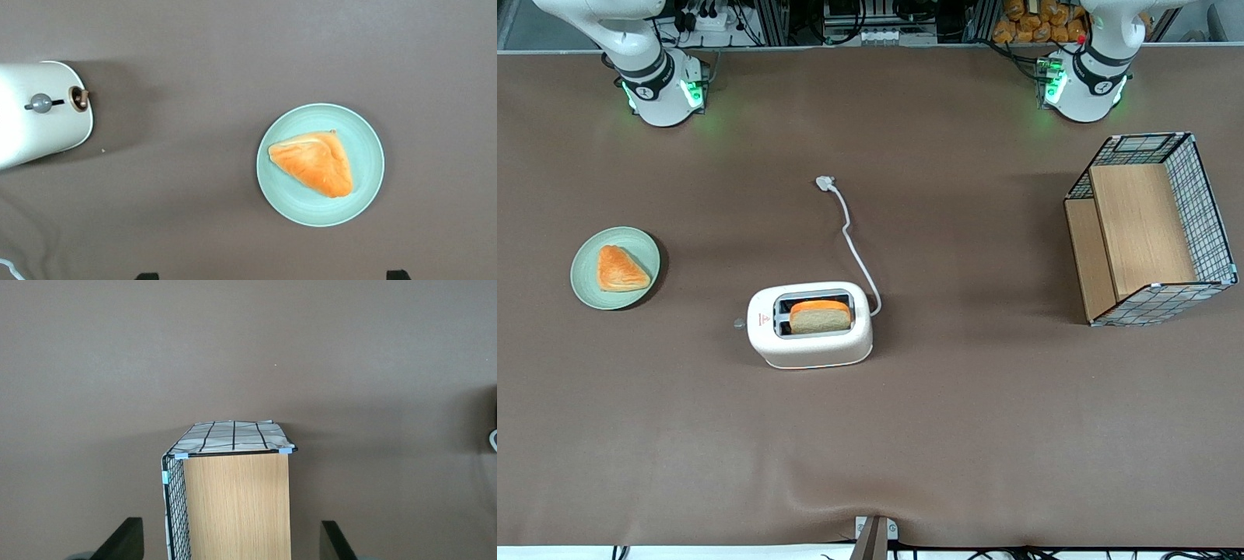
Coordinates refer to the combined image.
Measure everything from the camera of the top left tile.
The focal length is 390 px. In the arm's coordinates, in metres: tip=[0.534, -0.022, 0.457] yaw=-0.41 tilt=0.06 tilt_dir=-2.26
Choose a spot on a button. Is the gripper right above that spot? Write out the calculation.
Button: at (41, 104)
Going straight down, the gripper lands at: (300, 117)
Error right in the picture ≈ -0.312 m
Error up in the picture ≈ 0.042 m
Picture right, in the arm's axes = (cos(yaw), sin(yaw)) = (cos(-0.41), sin(-0.41)) = (0.917, -0.399)
Picture up, in the arm's axes = (-sin(yaw), cos(yaw)) = (0.399, 0.917)
Move = error right × picture right + error up × picture up = -0.312 × (0.917, -0.399) + 0.042 × (0.399, 0.917) = (-0.269, 0.163) m
New position = tip + move = (0.534, -0.022) + (-0.269, 0.163) = (0.265, 0.141) m
Distance to move = √((-0.269)² + 0.163²) = 0.315 m
Lined up (within 0.02 m)? 0.315 ≥ 0.02, so no
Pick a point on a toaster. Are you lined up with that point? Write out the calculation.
Toaster: at (28, 120)
Going straight down, the gripper lands at: (300, 117)
Error right in the picture ≈ -0.327 m
Error up in the picture ≈ 0.022 m
Picture right, in the arm's axes = (cos(yaw), sin(yaw)) = (cos(-0.41), sin(-0.41)) = (0.917, -0.399)
Picture up, in the arm's axes = (-sin(yaw), cos(yaw)) = (0.399, 0.917)
Move = error right × picture right + error up × picture up = -0.327 × (0.917, -0.399) + 0.022 × (0.399, 0.917) = (-0.291, 0.151) m
New position = tip + move = (0.534, -0.022) + (-0.291, 0.151) = (0.243, 0.129) m
Distance to move = √((-0.291)² + 0.151²) = 0.328 m
Lined up (within 0.02 m)? 0.328 ≥ 0.02, so no
